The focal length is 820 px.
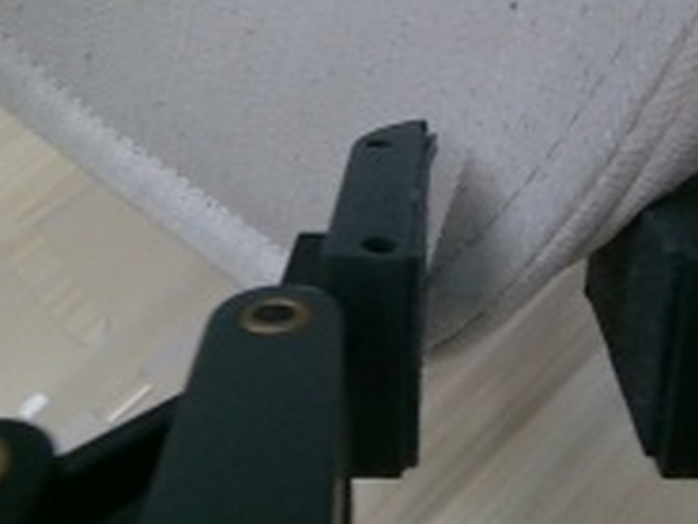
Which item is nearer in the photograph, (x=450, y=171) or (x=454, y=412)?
(x=450, y=171)

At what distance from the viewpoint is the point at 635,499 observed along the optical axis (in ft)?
0.603

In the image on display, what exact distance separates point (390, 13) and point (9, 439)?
0.104 meters

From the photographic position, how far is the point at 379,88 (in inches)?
5.74

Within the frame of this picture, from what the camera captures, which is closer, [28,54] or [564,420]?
[28,54]

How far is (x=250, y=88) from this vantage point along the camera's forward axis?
16.6 cm

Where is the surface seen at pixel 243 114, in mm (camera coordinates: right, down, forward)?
(-21, -30, 167)

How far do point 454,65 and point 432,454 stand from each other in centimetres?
11.4

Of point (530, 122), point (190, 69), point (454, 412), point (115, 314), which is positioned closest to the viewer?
point (530, 122)

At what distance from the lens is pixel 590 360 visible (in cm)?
20.9

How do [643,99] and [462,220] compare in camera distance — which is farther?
[462,220]

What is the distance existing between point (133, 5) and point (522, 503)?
0.141m

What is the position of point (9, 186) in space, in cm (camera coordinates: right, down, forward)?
(-13.7, -3.2, 35.5)

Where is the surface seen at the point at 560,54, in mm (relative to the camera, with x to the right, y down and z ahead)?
(29, -28, 108)

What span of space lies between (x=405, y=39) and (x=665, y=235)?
7.5 centimetres

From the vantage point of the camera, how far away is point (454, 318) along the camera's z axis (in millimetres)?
116

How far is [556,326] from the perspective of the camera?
0.718 ft

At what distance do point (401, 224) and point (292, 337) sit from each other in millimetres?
20

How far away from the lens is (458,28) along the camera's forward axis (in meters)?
0.131

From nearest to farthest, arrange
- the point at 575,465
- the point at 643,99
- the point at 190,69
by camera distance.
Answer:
the point at 643,99 → the point at 190,69 → the point at 575,465

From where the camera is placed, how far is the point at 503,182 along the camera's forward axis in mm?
111

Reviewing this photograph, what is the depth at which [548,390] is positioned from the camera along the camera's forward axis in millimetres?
208
